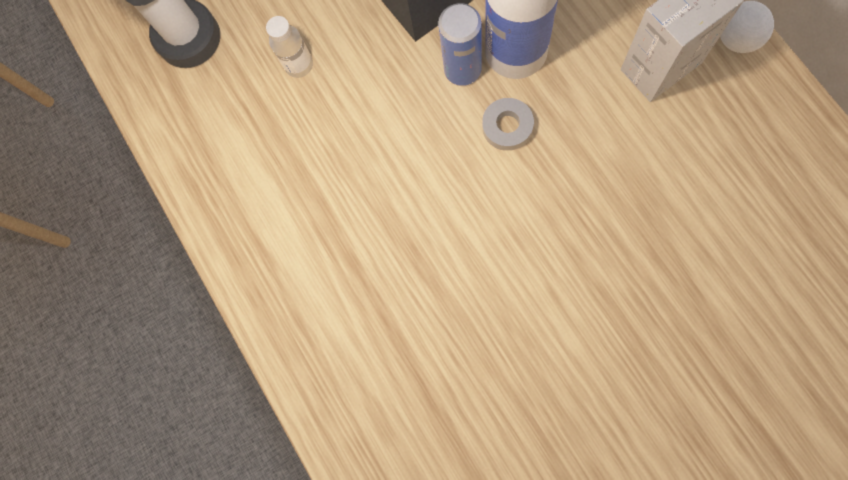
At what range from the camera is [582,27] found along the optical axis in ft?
3.242

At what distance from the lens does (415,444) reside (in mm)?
887

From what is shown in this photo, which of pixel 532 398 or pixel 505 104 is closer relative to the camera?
pixel 532 398

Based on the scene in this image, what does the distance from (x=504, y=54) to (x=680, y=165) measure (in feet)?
0.915

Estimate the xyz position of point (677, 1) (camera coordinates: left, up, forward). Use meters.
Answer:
(-0.296, 0.278, 0.813)

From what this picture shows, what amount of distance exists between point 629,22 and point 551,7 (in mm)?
214

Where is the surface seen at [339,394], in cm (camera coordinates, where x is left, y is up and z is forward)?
(11.0, -20.1, 90.8)

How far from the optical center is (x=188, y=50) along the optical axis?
39.06 inches

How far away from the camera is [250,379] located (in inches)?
62.98

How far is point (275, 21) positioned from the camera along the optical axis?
0.909 metres

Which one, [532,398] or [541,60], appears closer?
[532,398]

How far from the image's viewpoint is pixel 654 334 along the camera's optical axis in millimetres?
891

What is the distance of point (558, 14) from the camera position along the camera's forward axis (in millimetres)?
995

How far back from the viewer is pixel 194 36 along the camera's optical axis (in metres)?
0.995

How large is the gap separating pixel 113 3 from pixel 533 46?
64.4 cm

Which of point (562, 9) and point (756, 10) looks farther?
point (562, 9)

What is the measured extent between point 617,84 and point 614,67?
0.026 metres

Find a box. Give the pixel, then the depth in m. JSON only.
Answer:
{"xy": [674, 41], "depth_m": 0.808}
